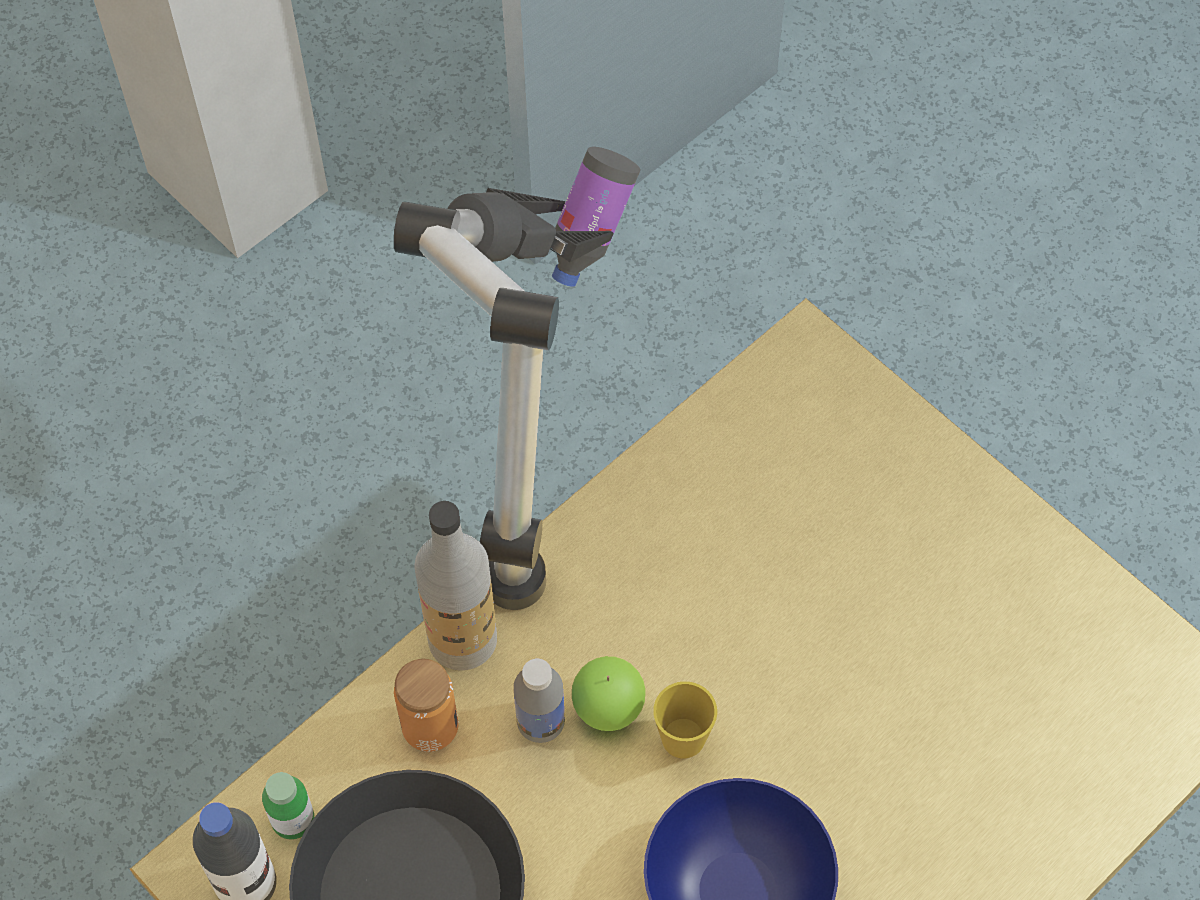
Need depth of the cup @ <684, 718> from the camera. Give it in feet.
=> approx. 7.9 feet
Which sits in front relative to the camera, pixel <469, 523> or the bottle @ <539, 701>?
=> the bottle @ <539, 701>
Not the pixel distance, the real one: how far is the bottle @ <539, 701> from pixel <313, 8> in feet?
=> approx. 5.6 feet
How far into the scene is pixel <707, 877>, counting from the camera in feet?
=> approx. 7.6 feet
